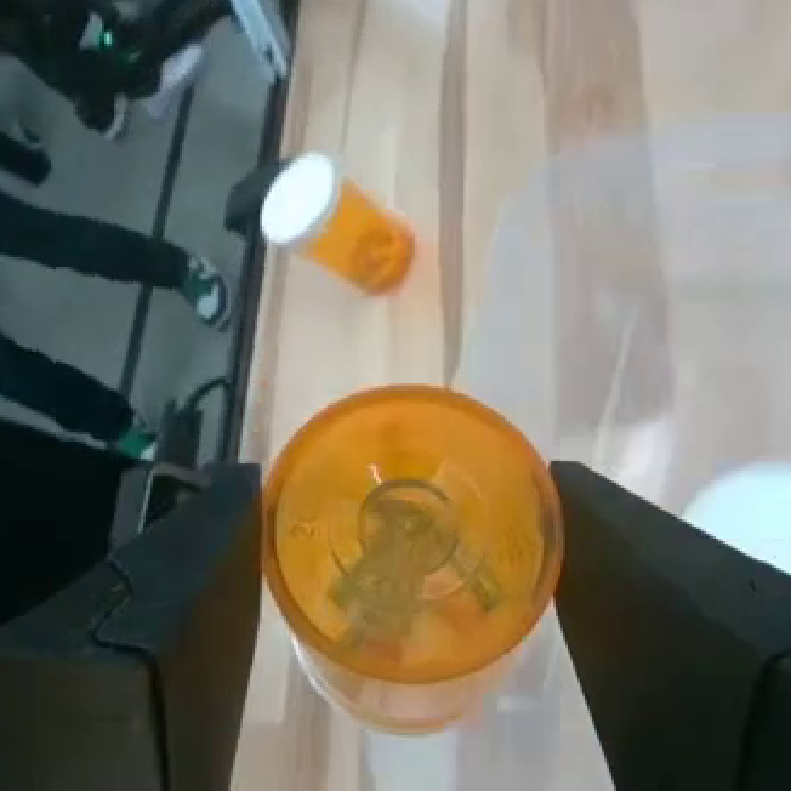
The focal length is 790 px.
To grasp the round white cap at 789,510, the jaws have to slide right.
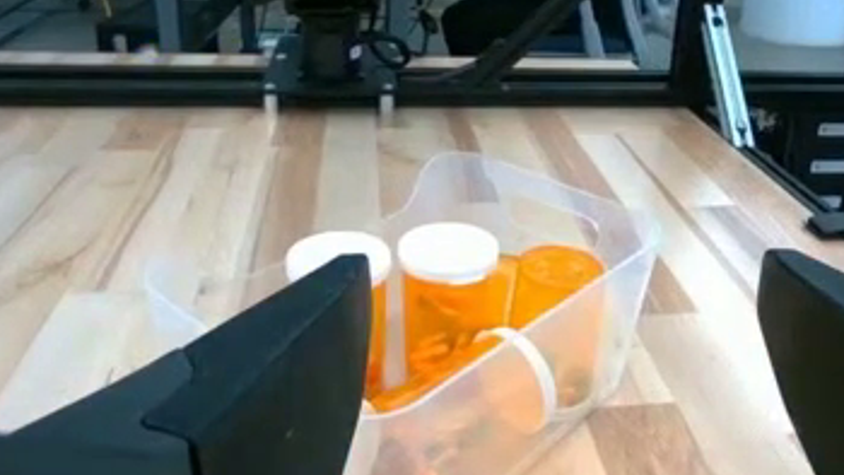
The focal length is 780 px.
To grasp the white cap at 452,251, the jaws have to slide left.
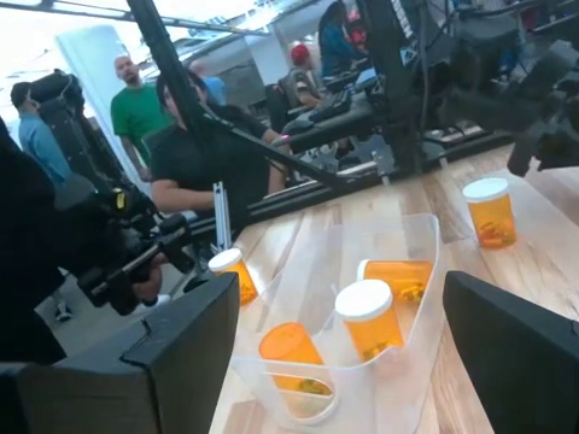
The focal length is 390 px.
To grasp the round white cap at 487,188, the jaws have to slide right.
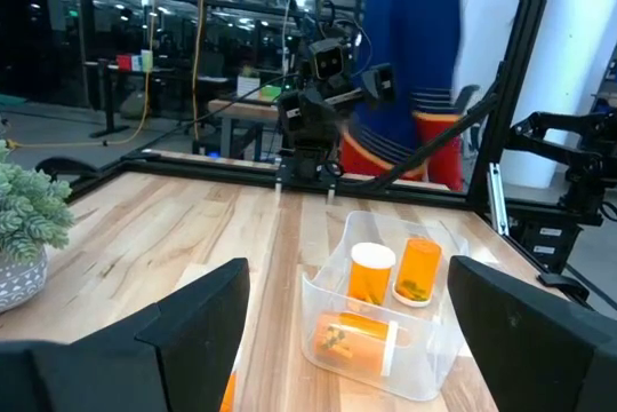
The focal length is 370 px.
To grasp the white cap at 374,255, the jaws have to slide right.
